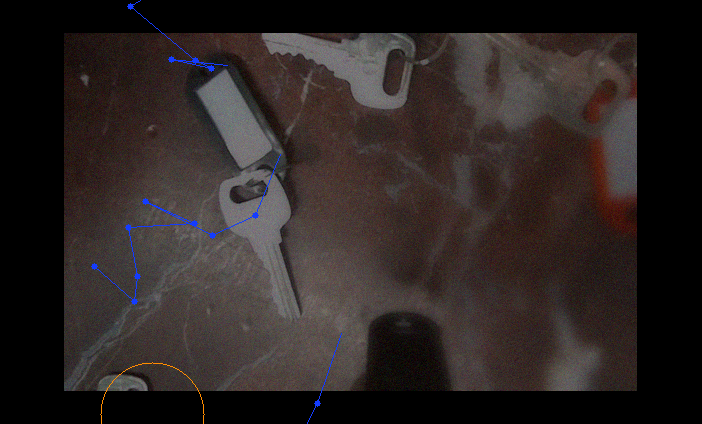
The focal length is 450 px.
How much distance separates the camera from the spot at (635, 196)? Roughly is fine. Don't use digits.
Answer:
six inches
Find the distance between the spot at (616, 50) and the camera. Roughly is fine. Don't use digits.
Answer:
five inches
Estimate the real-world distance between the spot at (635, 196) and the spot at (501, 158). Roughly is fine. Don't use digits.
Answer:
two inches
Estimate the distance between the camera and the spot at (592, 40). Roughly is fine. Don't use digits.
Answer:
five inches
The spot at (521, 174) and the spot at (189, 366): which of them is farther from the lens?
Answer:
the spot at (189, 366)
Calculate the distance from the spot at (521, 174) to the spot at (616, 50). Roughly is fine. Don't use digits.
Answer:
two inches
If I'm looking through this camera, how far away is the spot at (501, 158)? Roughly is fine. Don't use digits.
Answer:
six inches
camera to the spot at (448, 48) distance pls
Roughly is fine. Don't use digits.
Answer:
six inches
